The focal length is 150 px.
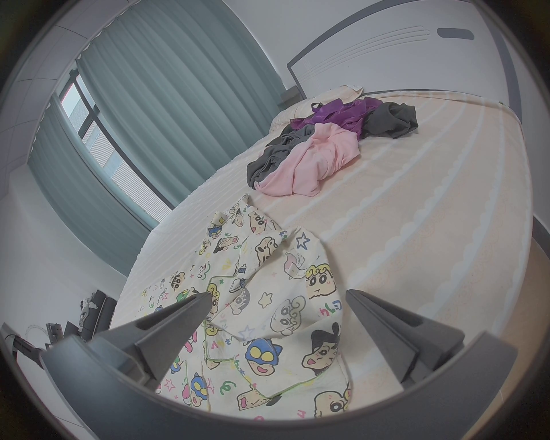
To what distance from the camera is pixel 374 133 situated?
11.67 inches

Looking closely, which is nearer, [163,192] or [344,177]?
[344,177]

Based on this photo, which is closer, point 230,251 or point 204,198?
point 230,251

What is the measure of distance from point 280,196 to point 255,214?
88mm

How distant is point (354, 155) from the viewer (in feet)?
0.89

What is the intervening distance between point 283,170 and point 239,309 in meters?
0.28

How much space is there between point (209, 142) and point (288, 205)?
1413 mm

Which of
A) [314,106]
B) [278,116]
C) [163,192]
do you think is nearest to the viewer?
[314,106]

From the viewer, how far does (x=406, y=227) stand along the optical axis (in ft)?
0.47

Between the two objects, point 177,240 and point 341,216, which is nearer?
point 341,216

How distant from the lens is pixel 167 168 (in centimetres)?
127.7

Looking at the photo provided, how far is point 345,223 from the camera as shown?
0.665 feet

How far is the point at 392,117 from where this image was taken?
0.23 meters

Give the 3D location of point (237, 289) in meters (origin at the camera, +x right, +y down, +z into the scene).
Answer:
(-0.056, 0.107, 0.213)

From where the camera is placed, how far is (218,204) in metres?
0.54

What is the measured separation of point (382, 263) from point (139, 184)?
206.8 centimetres

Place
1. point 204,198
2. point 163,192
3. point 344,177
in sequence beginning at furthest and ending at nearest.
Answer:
point 163,192, point 204,198, point 344,177

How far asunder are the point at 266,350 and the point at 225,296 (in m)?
0.12

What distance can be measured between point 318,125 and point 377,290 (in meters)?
0.35

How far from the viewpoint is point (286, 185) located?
1.039ft

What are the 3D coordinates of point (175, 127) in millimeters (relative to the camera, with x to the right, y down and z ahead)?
(-947, -885, 1117)

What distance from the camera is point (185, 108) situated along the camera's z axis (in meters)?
1.06

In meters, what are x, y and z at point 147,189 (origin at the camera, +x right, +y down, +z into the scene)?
(-1.457, -0.353, 1.361)
